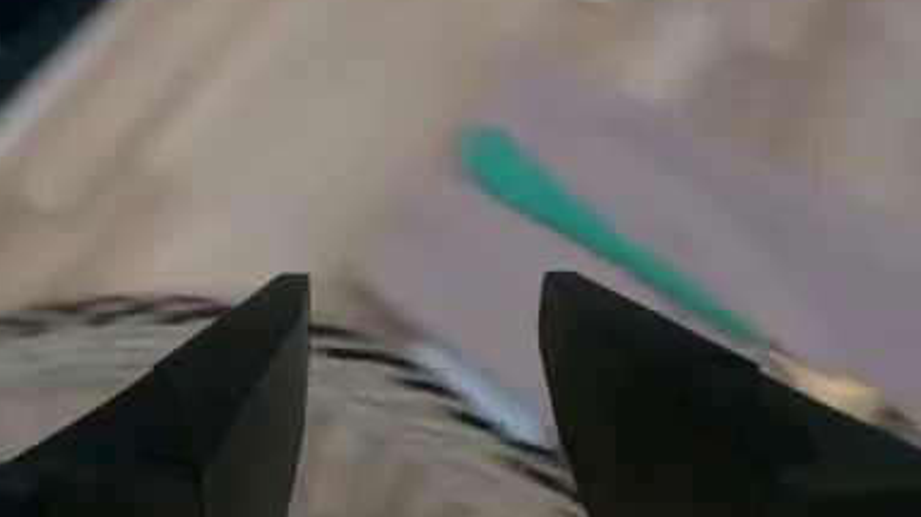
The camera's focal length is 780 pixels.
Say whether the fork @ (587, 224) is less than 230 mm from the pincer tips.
yes
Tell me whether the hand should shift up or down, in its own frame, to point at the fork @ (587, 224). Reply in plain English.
In the gripper's own frame, the vertical direction toward the fork @ (587, 224) is down.
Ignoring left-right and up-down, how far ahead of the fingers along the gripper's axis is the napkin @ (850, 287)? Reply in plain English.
Something like 127 mm.
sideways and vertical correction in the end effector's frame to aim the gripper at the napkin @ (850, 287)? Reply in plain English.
Move 152 mm to the right and 68 mm down.
